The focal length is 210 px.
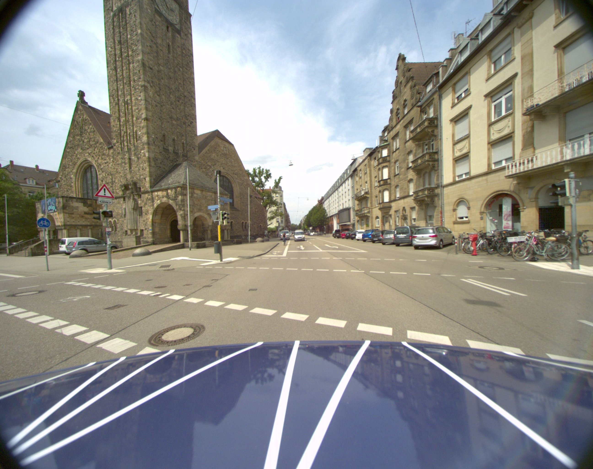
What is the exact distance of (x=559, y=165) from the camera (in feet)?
36.4

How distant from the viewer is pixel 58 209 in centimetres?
2522

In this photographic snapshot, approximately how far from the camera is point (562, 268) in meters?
7.61

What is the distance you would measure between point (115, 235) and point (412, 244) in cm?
3452

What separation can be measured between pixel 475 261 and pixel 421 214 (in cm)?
1649

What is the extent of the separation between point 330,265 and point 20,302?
10418 mm

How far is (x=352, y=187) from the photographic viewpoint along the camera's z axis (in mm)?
54534

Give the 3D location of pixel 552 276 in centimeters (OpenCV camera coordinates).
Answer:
(836, 131, 683)

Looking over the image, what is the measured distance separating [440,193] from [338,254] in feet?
48.7

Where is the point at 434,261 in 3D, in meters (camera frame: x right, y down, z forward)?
(6.86, 1.25, 10.47)

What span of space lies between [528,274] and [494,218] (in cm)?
1274

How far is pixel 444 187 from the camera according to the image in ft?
68.7

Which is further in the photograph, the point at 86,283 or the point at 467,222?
the point at 467,222

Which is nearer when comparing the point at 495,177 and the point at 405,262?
the point at 405,262

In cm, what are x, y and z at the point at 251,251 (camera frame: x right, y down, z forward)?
(-421, 133, 1880)

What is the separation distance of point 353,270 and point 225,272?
5860mm

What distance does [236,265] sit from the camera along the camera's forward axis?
39.9 ft

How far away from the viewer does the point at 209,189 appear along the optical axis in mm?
24978

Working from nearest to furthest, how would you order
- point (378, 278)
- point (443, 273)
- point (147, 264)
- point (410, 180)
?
1. point (378, 278)
2. point (443, 273)
3. point (147, 264)
4. point (410, 180)

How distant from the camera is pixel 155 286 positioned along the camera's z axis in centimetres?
738

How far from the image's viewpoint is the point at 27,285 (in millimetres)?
8478

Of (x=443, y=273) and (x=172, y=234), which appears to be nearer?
(x=443, y=273)

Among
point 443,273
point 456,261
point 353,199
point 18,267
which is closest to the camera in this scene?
point 443,273
